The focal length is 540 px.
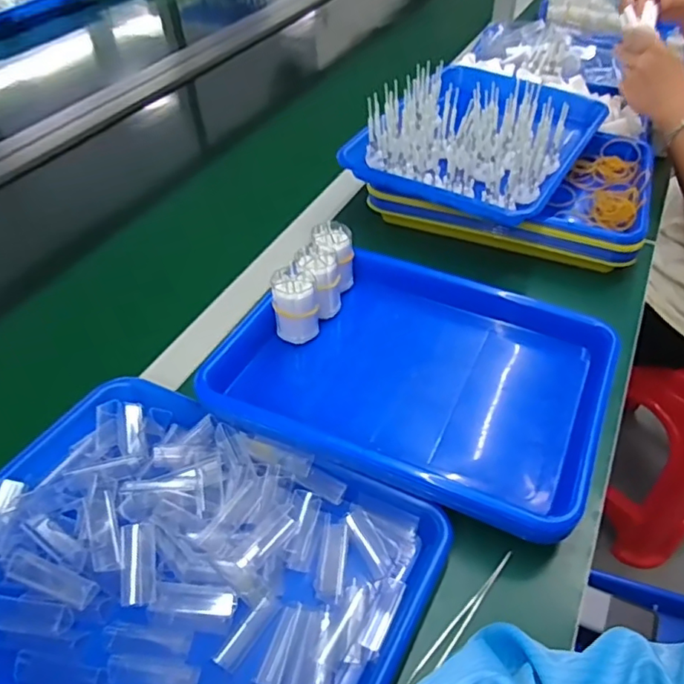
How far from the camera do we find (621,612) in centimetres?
55.8

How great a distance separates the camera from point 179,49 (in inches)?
71.17

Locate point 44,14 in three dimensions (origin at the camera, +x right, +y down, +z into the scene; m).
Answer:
(-0.624, -0.679, 1.379)

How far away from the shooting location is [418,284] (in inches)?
23.14

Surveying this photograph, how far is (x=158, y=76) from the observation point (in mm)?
1831

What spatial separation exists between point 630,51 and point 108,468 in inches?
35.46

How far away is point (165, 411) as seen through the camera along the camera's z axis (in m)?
0.488

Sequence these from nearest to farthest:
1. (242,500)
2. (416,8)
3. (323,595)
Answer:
(323,595), (242,500), (416,8)

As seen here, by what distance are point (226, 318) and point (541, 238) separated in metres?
0.382

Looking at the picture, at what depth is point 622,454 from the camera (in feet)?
4.186

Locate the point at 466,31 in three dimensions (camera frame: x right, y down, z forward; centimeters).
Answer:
(37.6, -87.8, 173.1)

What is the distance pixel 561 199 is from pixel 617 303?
0.170 metres

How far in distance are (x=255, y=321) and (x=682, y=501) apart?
0.999 meters

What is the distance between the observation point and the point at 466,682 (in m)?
0.225

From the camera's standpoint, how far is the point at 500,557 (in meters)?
0.392

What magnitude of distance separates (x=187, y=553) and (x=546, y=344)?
0.387m

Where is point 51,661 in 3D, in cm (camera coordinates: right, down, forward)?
(-18.3, 20.4, 33.5)

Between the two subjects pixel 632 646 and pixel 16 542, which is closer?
pixel 632 646

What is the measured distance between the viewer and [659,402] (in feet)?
3.094

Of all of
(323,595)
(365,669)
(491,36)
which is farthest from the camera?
(491,36)

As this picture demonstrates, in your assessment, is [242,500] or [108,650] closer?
[108,650]

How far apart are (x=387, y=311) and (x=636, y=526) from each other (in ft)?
2.751

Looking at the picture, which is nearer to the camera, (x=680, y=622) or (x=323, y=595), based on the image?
(x=323, y=595)
